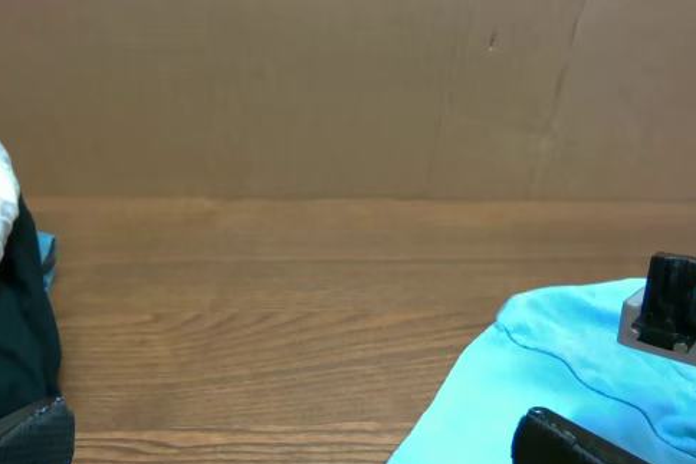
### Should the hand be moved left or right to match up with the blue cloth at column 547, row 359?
right

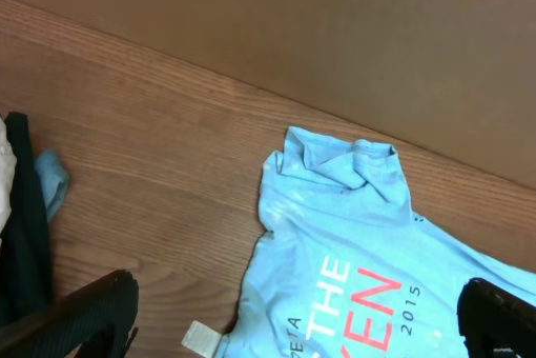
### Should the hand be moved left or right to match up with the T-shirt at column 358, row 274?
right

